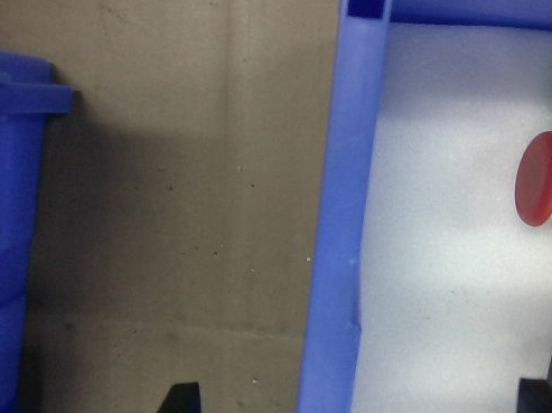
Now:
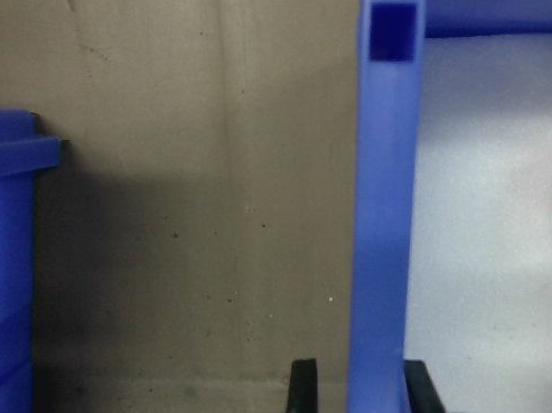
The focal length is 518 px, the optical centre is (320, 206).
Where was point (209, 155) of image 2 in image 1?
[209, 115]
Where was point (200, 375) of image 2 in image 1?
[182, 321]
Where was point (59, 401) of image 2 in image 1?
[49, 335]
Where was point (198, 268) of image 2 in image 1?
[189, 220]
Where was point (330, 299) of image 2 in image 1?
[308, 259]
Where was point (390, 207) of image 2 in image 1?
[353, 135]
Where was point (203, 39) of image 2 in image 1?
[212, 9]
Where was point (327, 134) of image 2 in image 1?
[318, 106]
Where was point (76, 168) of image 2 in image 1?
[85, 118]
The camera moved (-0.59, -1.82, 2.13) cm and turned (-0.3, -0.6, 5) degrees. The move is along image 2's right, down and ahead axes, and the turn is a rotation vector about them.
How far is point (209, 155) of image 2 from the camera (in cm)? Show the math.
Same point in image 1: (209, 115)
Lens distortion: small
With the camera's turn undone = (209, 115) rotated by (0.3, 0.6, -5) degrees = (207, 122)
Shift in y = 122 - 155 = -33 px
Pixels from centre = 122 - 206 = -84 px
Depth = (focal length * move down - pixels from centre * move ahead) / shift = (518 * (-1.82) - (-84) * 2.13) / (-33) = (-942.76 - (-178.92)) / (-33) = -763.84 / (-33) = 23.1 cm
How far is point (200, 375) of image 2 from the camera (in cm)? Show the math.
Same point in image 1: (182, 321)
Lens distortion: small
With the camera's turn undone = (182, 321) rotated by (0.3, 0.6, -5) degrees = (198, 329)
Shift in y = 329 - 375 = -46 px
Pixels from centre = 329 - 206 = 123 px
Depth = (focal length * move down - pixels from centre * move ahead) / shift = (518 * (-1.82) - 123 * 2.13) / (-46) = (-942.76 - 261.99) / (-46) = -1204.75 / (-46) = 26.2 cm
